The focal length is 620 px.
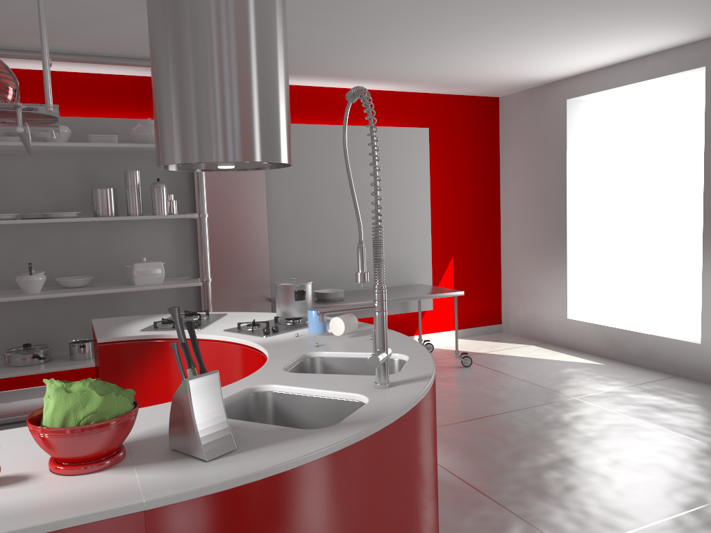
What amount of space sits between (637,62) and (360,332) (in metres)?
3.87

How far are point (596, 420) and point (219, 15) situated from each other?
130 inches

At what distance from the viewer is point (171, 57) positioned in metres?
2.68

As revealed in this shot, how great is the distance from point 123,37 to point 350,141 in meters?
2.24

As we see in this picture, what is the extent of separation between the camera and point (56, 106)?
1.12 meters

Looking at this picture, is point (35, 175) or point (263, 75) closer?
point (263, 75)

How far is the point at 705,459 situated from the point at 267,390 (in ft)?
8.86

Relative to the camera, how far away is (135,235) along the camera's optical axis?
194 inches

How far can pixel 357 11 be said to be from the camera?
3.67m

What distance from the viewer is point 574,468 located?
331cm

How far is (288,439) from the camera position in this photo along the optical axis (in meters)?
1.47

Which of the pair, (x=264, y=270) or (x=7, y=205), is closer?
(x=7, y=205)

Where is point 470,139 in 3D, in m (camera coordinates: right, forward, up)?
(1.23, 6.60, 1.36)

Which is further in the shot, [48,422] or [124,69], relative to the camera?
[124,69]

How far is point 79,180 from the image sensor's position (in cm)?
473

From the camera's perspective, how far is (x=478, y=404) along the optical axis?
4.44m

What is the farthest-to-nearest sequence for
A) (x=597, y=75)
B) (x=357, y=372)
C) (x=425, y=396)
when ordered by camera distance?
1. (x=597, y=75)
2. (x=357, y=372)
3. (x=425, y=396)

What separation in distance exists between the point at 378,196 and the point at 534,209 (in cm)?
487

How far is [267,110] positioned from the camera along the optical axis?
109 inches

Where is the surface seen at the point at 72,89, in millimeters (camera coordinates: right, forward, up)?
(-2267, 4934, 1422)

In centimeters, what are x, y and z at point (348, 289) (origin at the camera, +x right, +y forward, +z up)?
(-6, 577, -22)

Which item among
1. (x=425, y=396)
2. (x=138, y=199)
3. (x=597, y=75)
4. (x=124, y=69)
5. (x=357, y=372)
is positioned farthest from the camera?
(x=597, y=75)

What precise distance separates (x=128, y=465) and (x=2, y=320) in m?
3.86
